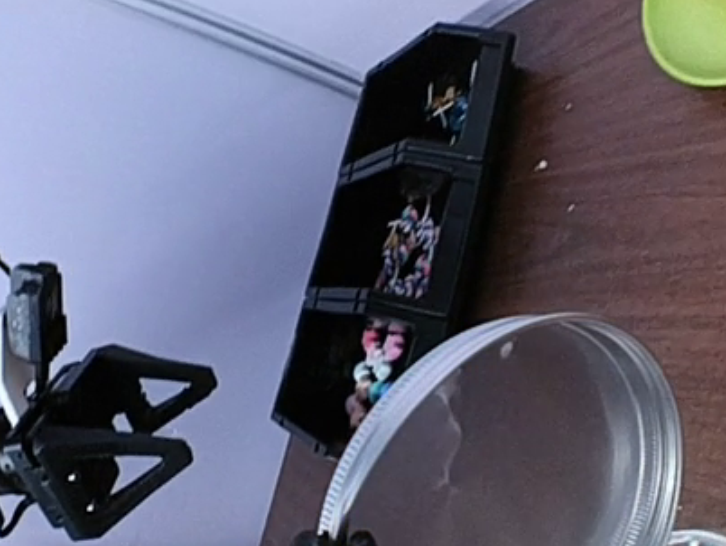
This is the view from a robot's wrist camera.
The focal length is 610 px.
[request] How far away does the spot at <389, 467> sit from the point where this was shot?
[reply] roughly 10.7 centimetres
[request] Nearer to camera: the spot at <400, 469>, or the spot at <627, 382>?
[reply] the spot at <400, 469>
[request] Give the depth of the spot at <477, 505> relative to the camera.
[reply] roughly 12.0 centimetres
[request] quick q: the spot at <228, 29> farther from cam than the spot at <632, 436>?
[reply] yes
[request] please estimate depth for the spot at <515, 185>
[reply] roughly 46.1 centimetres
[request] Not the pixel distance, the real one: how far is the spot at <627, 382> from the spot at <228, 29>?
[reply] roughly 74.9 centimetres
